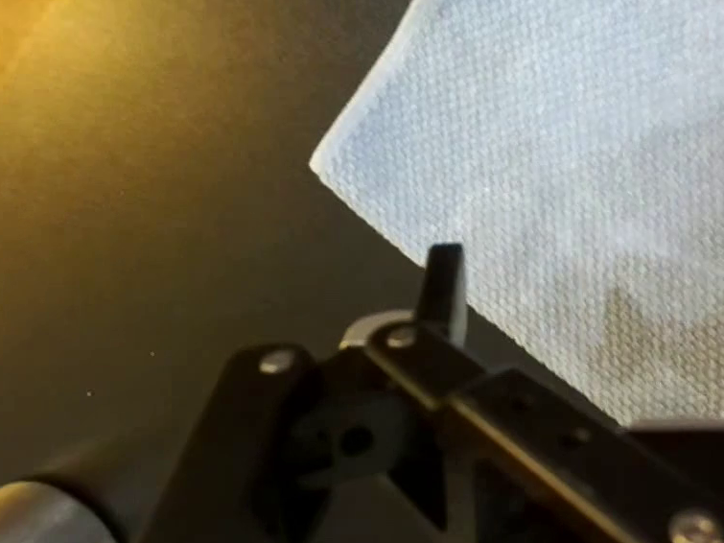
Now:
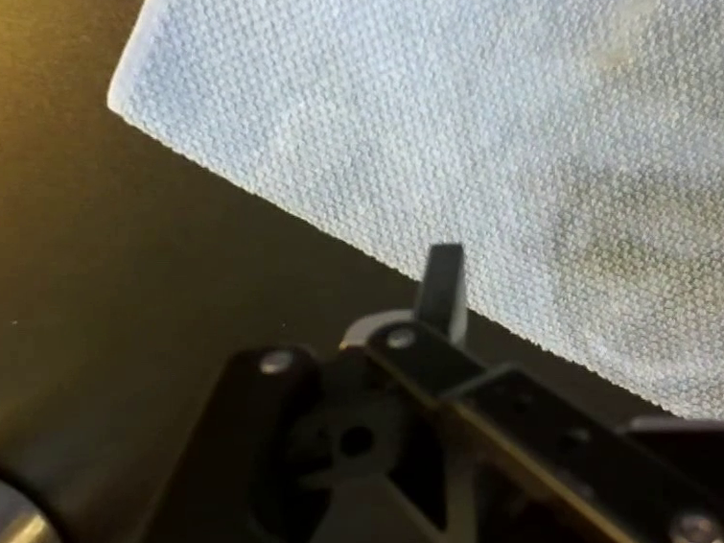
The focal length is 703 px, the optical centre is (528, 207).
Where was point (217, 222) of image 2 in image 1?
[377, 288]
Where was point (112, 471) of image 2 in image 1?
hidden
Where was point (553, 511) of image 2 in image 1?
on the gripper
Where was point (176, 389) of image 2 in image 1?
hidden
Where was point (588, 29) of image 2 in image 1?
out of view
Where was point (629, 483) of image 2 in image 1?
on the gripper
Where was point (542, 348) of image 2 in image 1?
hidden
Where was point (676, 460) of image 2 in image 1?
on the gripper
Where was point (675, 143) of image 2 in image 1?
out of view
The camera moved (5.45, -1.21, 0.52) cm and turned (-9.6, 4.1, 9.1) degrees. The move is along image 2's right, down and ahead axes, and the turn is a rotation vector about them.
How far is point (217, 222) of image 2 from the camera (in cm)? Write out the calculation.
Match in image 1: (377, 288)
Lens distortion: small
With the camera's turn undone = (377, 288) rotated by (9.6, -4.1, -9.1) degrees = (331, 198)
Shift in x = 331 − 217 = 114 px
Pixels from centre = 331 − 528 = -197 px
Depth = (focal length × move right − pixels from centre × move ahead) / shift = (703 × 5.45 − (-197) × 0.52) / 114 = (3831.35 − (-102.44)) / 114 = 3933.79 / 114 = 34.5 cm
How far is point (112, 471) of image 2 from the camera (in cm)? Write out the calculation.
Match in image 1: hidden, so can't triangulate
Depth by eye ≈ 41.9 cm
